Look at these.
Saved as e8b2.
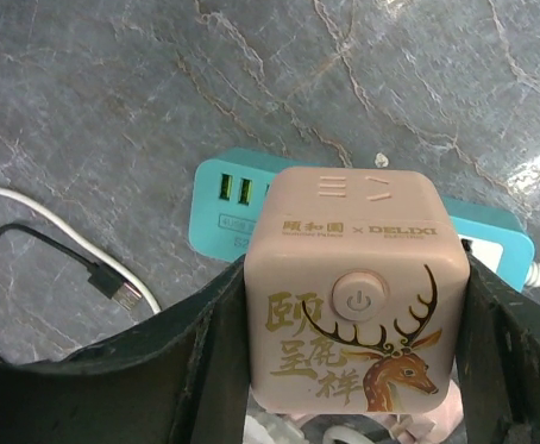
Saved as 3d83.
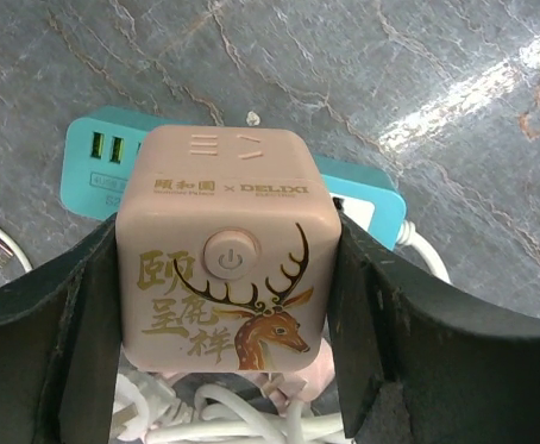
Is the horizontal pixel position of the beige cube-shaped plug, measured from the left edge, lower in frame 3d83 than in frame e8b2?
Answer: yes
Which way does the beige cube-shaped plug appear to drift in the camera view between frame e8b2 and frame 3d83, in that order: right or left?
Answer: left
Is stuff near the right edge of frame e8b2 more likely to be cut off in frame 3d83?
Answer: no
